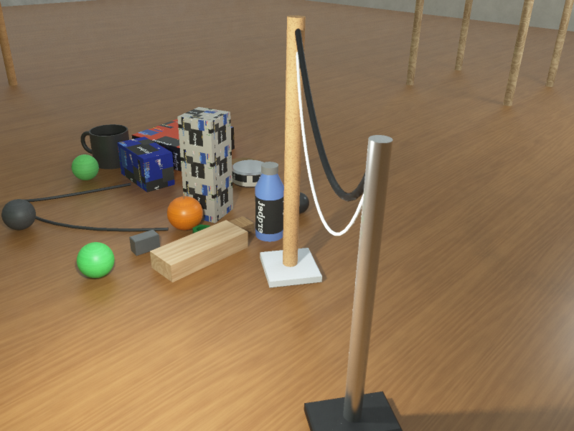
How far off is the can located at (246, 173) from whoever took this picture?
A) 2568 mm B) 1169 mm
B
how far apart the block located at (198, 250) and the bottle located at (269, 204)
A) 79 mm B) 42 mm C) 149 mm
C
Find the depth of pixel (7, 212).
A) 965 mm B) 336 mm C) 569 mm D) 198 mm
A
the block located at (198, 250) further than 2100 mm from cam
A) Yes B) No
B
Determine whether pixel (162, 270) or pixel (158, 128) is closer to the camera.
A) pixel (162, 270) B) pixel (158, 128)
A
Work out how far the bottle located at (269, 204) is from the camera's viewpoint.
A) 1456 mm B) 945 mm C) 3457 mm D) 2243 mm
B
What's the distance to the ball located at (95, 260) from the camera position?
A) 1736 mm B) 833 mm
B
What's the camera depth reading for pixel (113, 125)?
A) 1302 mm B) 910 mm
A
